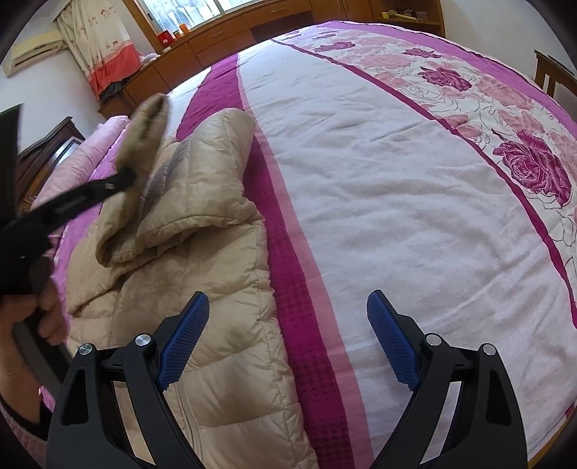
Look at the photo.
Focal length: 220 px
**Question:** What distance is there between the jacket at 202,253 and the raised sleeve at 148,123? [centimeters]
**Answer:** 13.7 cm

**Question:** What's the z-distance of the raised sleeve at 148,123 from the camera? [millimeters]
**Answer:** 160 mm

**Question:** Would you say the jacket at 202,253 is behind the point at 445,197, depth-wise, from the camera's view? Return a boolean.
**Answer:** true

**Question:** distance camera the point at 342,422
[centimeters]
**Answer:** 10.3 cm

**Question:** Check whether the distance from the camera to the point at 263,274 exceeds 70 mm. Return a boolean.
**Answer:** true

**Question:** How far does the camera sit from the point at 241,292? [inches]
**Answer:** 6.1 in

